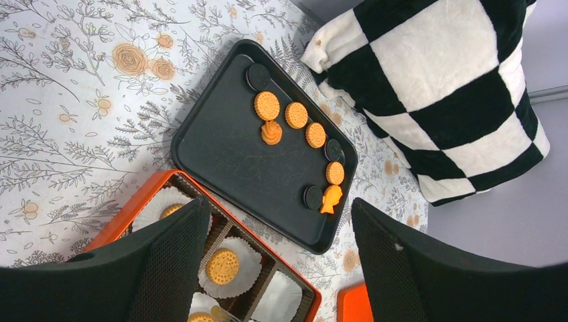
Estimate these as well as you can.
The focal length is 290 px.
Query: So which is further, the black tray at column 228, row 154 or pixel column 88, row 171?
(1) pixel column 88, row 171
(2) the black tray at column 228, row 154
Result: (2)
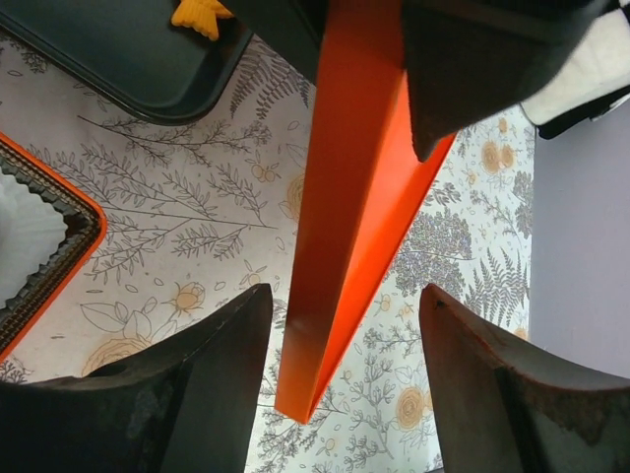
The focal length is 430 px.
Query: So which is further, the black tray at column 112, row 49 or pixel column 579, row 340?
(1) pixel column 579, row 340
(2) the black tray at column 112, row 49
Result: (1)
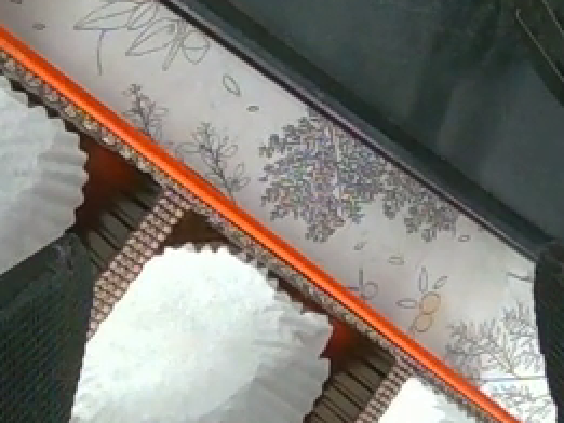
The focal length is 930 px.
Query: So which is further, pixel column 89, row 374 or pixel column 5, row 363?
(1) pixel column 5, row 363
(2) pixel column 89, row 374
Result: (2)
